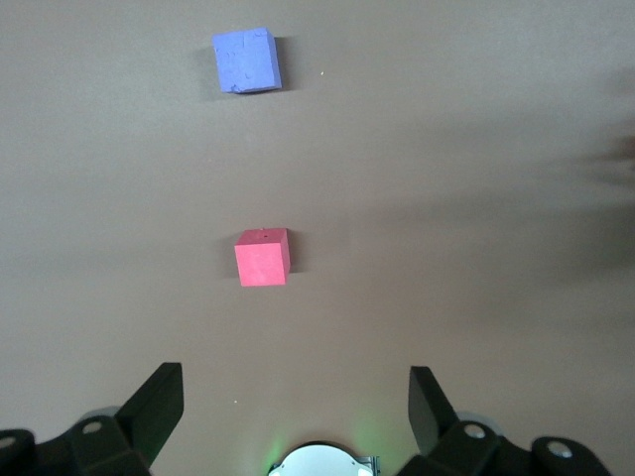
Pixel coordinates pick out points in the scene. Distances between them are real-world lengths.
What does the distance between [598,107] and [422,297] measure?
1.084 feet

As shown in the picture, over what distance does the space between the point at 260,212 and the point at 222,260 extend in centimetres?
9.4

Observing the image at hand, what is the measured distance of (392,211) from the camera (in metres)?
0.528

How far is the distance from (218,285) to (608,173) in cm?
55.8

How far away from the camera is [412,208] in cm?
52.5

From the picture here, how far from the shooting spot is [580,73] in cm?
46.1

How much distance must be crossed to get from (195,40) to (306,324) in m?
0.416

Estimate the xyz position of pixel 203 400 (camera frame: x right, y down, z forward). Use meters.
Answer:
(-0.199, 0.270, 0.653)

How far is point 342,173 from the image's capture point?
513mm

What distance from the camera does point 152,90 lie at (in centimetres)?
48.5

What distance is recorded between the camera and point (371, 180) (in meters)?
0.514

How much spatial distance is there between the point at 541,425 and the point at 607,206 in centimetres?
38.2

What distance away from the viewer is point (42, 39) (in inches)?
18.48

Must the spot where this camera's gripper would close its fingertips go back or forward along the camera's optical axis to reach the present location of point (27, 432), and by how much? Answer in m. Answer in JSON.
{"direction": "back", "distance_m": 0.049}

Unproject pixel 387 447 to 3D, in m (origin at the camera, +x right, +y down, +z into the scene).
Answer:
(0.118, 0.363, 0.674)

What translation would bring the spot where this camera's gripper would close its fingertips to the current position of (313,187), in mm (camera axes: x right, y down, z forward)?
(0, -136, 356)

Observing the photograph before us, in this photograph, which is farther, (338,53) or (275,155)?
(275,155)

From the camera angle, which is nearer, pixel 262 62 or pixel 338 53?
pixel 262 62

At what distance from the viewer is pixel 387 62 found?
46.5cm

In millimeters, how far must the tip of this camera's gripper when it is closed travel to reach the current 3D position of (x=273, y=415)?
551

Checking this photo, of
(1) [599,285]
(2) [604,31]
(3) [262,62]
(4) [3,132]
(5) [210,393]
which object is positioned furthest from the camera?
(5) [210,393]

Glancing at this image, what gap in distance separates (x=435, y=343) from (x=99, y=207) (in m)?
0.536

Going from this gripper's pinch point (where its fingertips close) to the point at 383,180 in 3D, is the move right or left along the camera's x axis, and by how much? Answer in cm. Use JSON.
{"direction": "right", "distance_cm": 9.4}

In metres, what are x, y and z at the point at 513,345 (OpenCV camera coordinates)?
(0.299, 0.161, 0.593)

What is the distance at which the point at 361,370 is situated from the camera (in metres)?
0.619

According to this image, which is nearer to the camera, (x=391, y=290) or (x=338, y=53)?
(x=338, y=53)

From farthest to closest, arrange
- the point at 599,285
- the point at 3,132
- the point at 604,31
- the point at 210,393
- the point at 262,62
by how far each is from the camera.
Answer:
the point at 210,393
the point at 599,285
the point at 3,132
the point at 604,31
the point at 262,62
